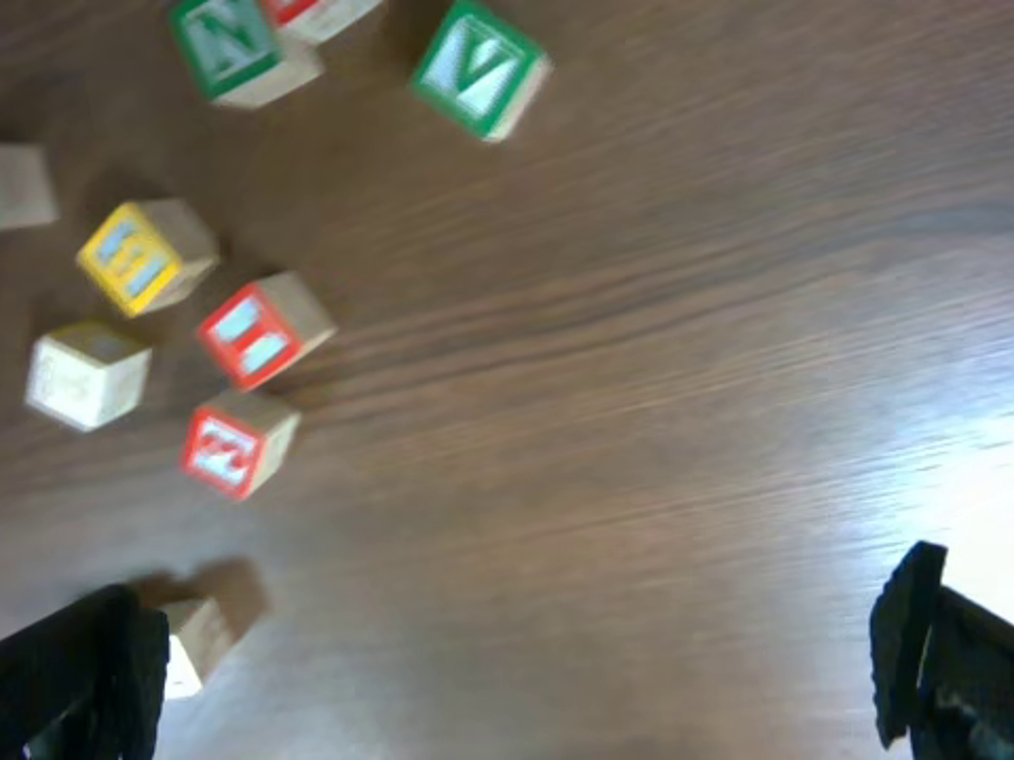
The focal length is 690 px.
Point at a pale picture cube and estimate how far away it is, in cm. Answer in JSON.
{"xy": [89, 362], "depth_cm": 26.6}
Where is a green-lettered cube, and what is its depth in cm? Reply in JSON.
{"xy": [482, 72], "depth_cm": 20.8}
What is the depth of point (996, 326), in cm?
23.0
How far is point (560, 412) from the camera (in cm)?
26.7
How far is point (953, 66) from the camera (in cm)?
21.1
